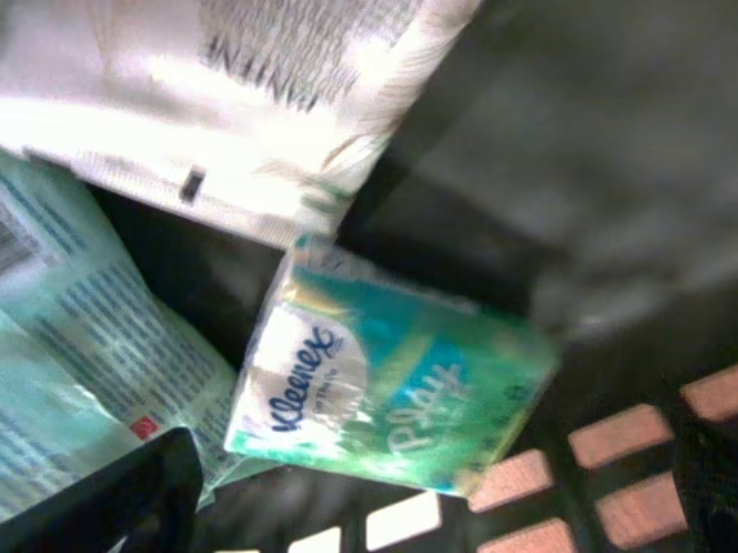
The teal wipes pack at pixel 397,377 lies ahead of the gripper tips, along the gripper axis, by 28 millimeters.
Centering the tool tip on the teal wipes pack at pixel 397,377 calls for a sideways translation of 10 millimeters left.
